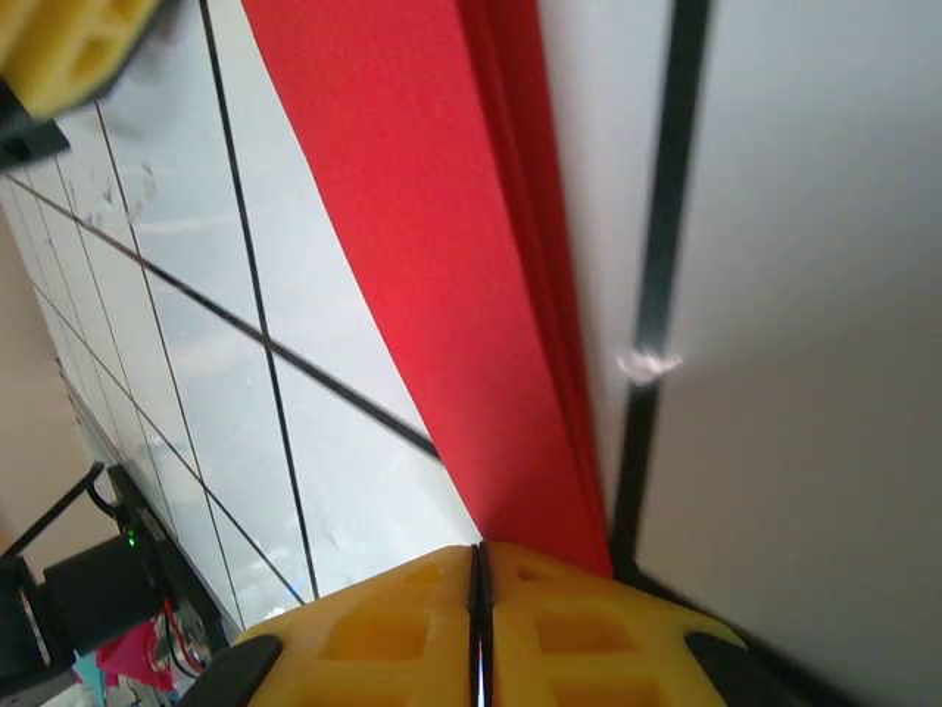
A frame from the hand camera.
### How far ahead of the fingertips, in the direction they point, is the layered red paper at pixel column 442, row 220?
Still 0.6 centimetres.

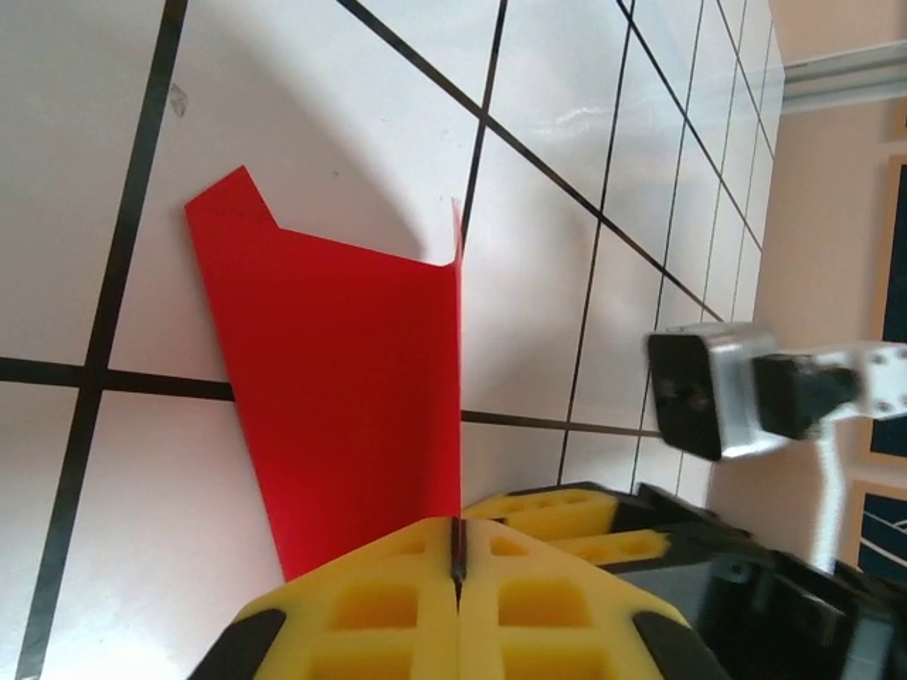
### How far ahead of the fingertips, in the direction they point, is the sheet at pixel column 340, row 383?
Still 5.2 centimetres.

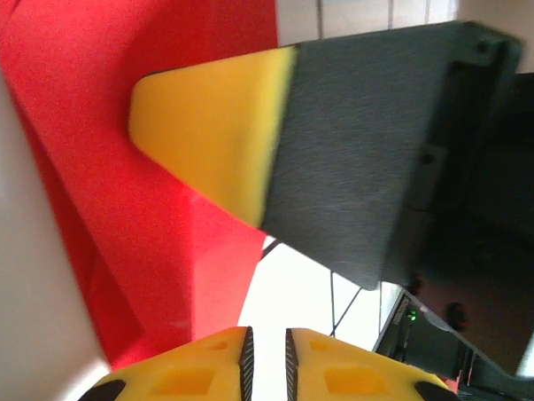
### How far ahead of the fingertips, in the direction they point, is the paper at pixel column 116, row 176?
Still 1.2 centimetres.

